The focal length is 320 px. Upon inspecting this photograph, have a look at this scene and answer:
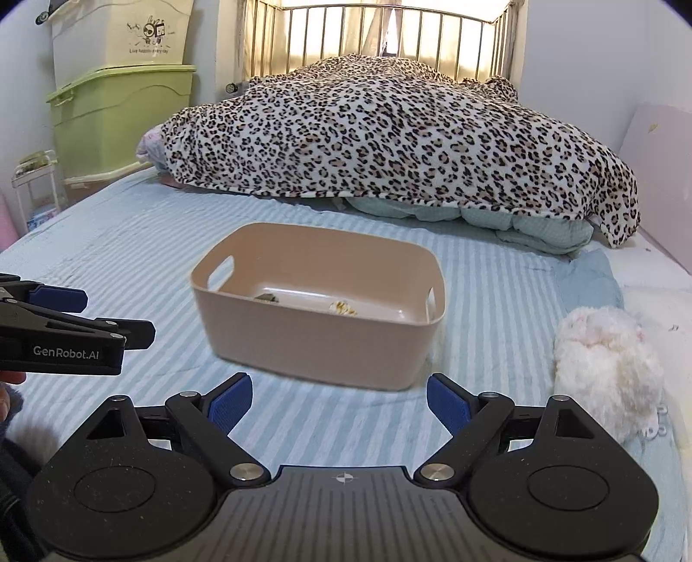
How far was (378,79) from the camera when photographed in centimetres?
74.5

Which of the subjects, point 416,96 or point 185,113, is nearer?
point 416,96

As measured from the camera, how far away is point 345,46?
61.08 inches

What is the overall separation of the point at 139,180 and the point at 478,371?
1278mm

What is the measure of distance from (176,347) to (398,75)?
36.46 inches

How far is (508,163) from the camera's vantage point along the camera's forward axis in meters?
0.632

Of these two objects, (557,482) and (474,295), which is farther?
(474,295)

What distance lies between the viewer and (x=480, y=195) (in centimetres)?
68.9

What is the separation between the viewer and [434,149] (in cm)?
66.5

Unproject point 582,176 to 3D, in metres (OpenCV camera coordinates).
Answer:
(0.567, -0.303, 0.571)

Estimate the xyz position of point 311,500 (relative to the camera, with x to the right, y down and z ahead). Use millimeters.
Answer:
(-6, 35, 50)

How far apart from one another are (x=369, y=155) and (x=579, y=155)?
52.6 centimetres

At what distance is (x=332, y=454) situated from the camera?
30.6 centimetres

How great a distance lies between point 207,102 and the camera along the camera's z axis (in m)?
1.329

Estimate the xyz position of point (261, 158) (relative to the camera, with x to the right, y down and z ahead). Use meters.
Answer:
(-0.226, -0.393, 0.794)

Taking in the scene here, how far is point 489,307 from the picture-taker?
1.742 feet

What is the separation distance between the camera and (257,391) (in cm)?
36.2

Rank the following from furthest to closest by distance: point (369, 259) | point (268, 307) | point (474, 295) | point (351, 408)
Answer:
point (474, 295) > point (369, 259) > point (351, 408) > point (268, 307)

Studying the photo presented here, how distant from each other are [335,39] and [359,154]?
1.544m

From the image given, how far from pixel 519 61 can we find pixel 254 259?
143.1 centimetres

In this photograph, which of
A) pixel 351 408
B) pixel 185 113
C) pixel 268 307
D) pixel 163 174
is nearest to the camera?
pixel 268 307

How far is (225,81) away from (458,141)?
1.388 m
